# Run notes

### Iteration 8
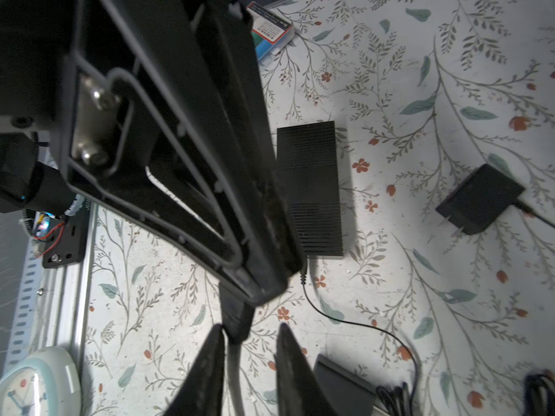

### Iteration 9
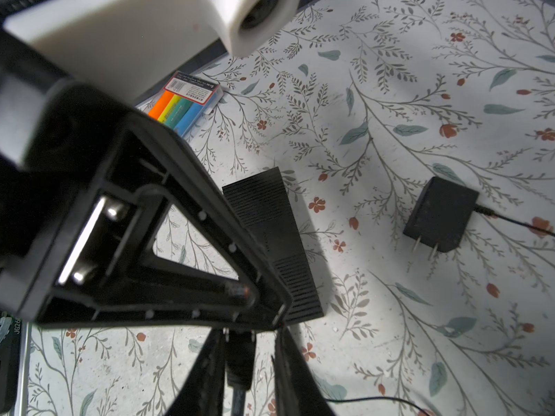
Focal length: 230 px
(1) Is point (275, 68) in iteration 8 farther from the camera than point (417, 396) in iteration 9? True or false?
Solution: True.
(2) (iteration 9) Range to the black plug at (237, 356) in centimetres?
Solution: 9.1 cm.
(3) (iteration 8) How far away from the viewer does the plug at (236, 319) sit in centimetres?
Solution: 8.3 cm.
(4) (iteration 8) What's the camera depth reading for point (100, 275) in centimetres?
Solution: 29.8 cm.
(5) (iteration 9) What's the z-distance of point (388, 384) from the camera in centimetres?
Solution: 19.5 cm.
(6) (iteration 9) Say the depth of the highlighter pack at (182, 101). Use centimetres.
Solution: 32.9 cm.
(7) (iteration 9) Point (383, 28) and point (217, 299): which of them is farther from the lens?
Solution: Point (383, 28).
